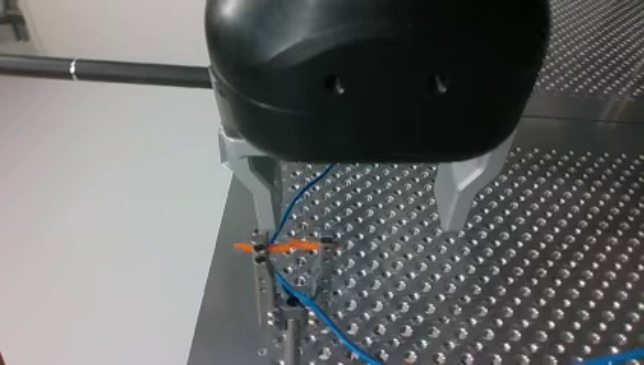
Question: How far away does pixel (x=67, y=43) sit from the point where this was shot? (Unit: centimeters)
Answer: Estimated at 182.9 cm.

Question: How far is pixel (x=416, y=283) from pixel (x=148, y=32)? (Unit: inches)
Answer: It comes to 68.7 in.

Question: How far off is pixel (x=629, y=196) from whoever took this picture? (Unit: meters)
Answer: Around 0.464 m.

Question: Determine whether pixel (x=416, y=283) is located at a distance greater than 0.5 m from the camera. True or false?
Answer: false

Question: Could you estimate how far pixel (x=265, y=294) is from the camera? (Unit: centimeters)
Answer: It's roughly 19.7 cm from the lens.

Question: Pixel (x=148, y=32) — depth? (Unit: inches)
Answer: It's roughly 70.0 in from the lens.

